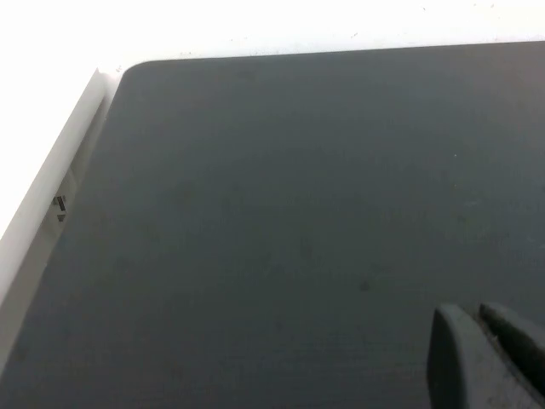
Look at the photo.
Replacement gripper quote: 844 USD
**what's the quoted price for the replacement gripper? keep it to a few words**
844 USD

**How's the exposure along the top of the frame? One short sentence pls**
The top of the frame is blown out to near white.

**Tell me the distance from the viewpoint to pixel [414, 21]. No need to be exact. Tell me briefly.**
Approximately 55cm.

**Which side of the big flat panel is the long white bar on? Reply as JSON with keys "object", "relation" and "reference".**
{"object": "long white bar", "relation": "left of", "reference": "big flat panel"}

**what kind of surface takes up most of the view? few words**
a flat, dark grey surface

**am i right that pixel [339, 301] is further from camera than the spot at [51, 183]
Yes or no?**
No

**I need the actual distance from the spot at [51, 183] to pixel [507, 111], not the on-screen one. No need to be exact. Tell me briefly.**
Approximately 39cm.

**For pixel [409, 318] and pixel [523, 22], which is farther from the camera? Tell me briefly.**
Pixel [523, 22], I'd say.

